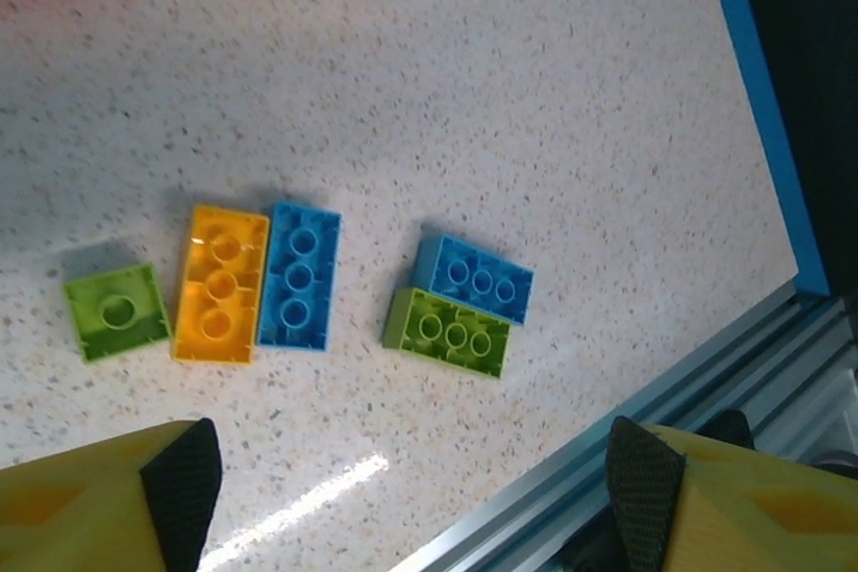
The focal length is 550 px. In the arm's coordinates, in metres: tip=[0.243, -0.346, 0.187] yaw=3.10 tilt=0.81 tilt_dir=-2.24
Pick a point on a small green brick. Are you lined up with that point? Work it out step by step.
Small green brick: pixel (116, 313)
Going straight down, the gripper lands at: (209, 380)
Offset right in the picture ≈ -0.039 m
Offset up in the picture ≈ 0.028 m
Picture right, in the arm's axes = (cos(yaw), sin(yaw)) = (cos(3.10), sin(3.10)) = (-0.999, 0.042)
Picture up, in the arm's axes = (-sin(yaw), cos(yaw)) = (-0.042, -0.999)
Move = offset right × picture right + offset up × picture up = -0.039 × (-0.999, 0.042) + 0.028 × (-0.042, -0.999) = (0.038, -0.030) m
Goal = tip + move = (0.243, -0.346) + (0.038, -0.030) = (0.281, -0.376) m
Distance to move = √(0.038² + (-0.030)²) = 0.048 m
Lined up (within 0.02 m)? 0.048 ≥ 0.02, so no
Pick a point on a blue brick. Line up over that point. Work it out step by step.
Blue brick: pixel (300, 275)
Going straight down, the gripper lands at: (209, 380)
Offset right in the picture ≈ 0.033 m
Offset up in the picture ≈ 0.046 m
Picture right, in the arm's axes = (cos(yaw), sin(yaw)) = (cos(3.10), sin(3.10)) = (-0.999, 0.042)
Picture up, in the arm's axes = (-sin(yaw), cos(yaw)) = (-0.042, -0.999)
Move = offset right × picture right + offset up × picture up = 0.033 × (-0.999, 0.042) + 0.046 × (-0.042, -0.999) = (-0.035, -0.045) m
Goal = tip + move = (0.243, -0.346) + (-0.035, -0.045) = (0.208, -0.391) m
Distance to move = √((-0.035)² + (-0.045)²) = 0.057 m
Lined up before the move (within 0.02 m)? 0.057 ≥ 0.02, so no
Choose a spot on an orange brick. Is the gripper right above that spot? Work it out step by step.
Orange brick: pixel (221, 283)
Going straight down, the gripper lands at: (209, 380)
Offset right in the picture ≈ -0.001 m
Offset up in the picture ≈ 0.041 m
Picture right, in the arm's axes = (cos(yaw), sin(yaw)) = (cos(3.10), sin(3.10)) = (-0.999, 0.042)
Picture up, in the arm's axes = (-sin(yaw), cos(yaw)) = (-0.042, -0.999)
Move = offset right × picture right + offset up × picture up = -0.001 × (-0.999, 0.042) + 0.041 × (-0.042, -0.999) = (-0.001, -0.041) m
Goal = tip + move = (0.243, -0.346) + (-0.001, -0.041) = (0.242, -0.387) m
Distance to move = √((-0.001)² + (-0.041)²) = 0.041 m
Lined up (within 0.02 m)? 0.041 ≥ 0.02, so no
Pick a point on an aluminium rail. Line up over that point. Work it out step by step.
Aluminium rail: pixel (633, 390)
Going straight down, the gripper lands at: (209, 380)
Offset right in the picture ≈ 0.277 m
Offset up in the picture ≈ -0.016 m
Picture right, in the arm's axes = (cos(yaw), sin(yaw)) = (cos(3.10), sin(3.10)) = (-0.999, 0.042)
Picture up, in the arm's axes = (-sin(yaw), cos(yaw)) = (-0.042, -0.999)
Move = offset right × picture right + offset up × picture up = 0.277 × (-0.999, 0.042) + (-0.016) × (-0.042, -0.999) = (-0.276, 0.028) m
Goal = tip + move = (0.243, -0.346) + (-0.276, 0.028) = (-0.033, -0.318) m
Distance to move = √((-0.276)² + 0.028²) = 0.277 m
Lined up before the move (within 0.02 m)? 0.277 ≥ 0.02, so no
